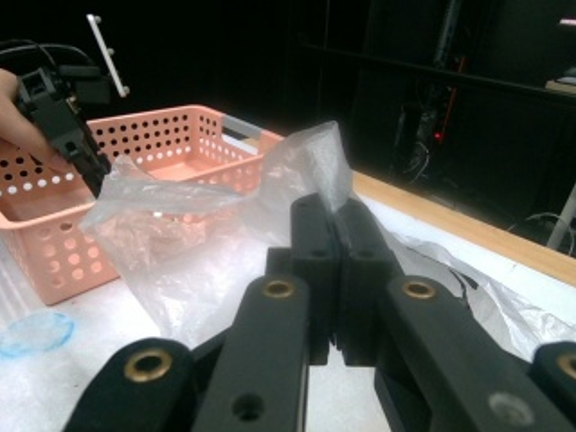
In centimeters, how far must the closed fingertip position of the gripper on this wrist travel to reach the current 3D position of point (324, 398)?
18.0

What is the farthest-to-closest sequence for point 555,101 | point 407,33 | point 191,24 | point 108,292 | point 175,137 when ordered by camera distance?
point 407,33, point 191,24, point 555,101, point 175,137, point 108,292

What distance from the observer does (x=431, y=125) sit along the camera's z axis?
6.349ft

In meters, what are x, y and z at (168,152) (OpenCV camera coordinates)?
(-0.169, -0.090, 0.557)

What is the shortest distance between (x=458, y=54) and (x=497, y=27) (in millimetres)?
195

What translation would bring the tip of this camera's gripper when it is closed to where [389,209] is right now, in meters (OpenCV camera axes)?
(0.118, -0.014, 0.383)

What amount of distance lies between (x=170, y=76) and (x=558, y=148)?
1475mm

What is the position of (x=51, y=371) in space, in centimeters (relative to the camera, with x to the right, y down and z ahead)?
(-15.9, 10.5, 26.4)

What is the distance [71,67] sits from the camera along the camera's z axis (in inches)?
14.20

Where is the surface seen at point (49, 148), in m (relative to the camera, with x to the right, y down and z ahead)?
(-0.225, -0.064, 0.371)

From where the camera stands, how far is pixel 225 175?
15.20 inches

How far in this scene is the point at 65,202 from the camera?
1.501 ft

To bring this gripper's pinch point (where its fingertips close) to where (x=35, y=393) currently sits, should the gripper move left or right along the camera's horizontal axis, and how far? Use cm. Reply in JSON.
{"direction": "left", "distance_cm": 17.2}

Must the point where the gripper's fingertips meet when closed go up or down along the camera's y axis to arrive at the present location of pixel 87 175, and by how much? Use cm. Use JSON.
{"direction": "up", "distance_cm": 4.6}

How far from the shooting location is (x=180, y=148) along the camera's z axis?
1.868 feet

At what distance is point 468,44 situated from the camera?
5.936ft

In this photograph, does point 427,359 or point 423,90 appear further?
point 423,90

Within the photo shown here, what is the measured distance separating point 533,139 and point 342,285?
1829 mm

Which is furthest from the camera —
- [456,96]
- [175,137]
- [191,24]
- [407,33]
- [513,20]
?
[456,96]

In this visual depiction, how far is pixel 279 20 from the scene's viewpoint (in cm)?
141.9

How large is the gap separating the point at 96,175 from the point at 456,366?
0.399 m

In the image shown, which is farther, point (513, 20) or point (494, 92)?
point (513, 20)

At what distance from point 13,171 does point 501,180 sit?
1810 millimetres

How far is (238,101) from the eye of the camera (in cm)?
165.6

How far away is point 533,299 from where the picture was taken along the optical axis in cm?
35.5

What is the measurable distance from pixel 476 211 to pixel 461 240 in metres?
1.535

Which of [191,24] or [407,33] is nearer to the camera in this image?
[191,24]
